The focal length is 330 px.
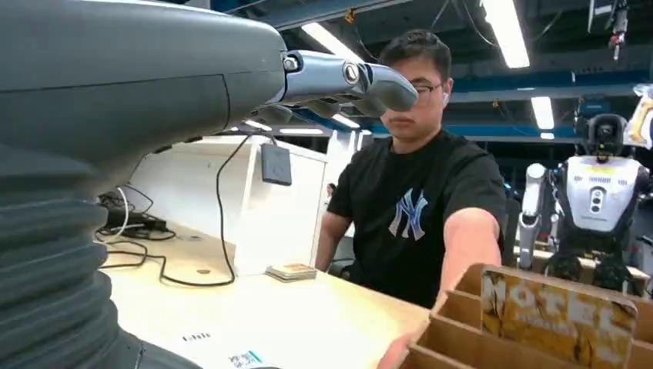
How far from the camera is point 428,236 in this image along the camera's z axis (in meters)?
0.747

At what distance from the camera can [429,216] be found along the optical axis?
0.742 metres

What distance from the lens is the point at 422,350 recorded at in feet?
0.524

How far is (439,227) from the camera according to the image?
732 millimetres

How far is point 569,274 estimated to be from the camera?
5.937 ft

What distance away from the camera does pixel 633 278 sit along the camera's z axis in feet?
5.500

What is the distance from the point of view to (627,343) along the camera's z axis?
0.129 meters

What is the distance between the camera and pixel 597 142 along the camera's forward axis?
67.71 inches
